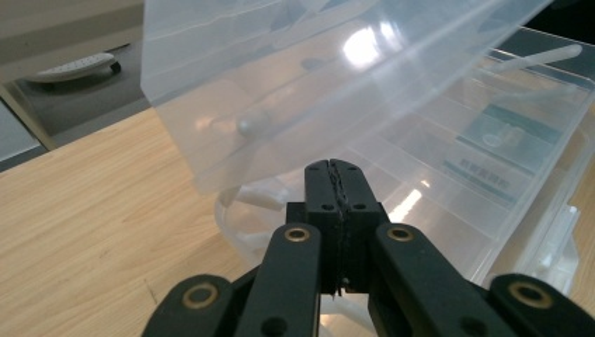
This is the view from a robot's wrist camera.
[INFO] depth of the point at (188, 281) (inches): 2.3
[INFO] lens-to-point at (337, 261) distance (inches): 3.2
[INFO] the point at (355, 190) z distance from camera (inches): 3.6
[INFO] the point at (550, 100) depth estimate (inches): 16.6
